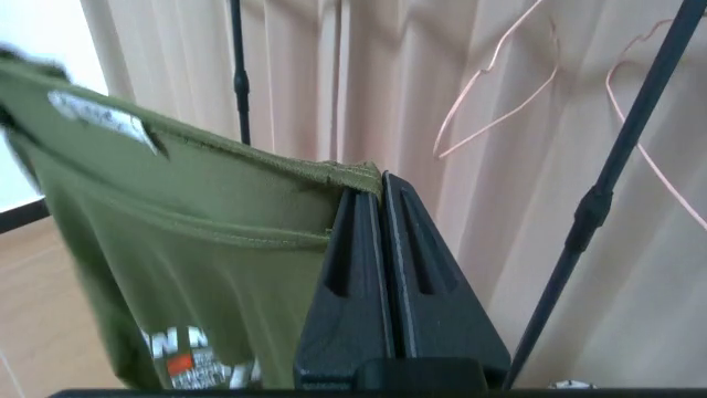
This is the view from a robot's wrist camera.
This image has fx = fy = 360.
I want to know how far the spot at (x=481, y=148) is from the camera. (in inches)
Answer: Close to 28.0 inches.
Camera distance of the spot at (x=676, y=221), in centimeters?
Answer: It's 57.8 centimeters away.
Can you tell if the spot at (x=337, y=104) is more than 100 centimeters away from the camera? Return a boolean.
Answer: False
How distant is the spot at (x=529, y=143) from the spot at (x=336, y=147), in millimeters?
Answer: I get 448 millimeters.
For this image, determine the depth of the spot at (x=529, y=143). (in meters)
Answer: It's roughly 0.656 meters from the lens.
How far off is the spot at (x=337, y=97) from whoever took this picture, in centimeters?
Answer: About 85.6 centimeters from the camera.
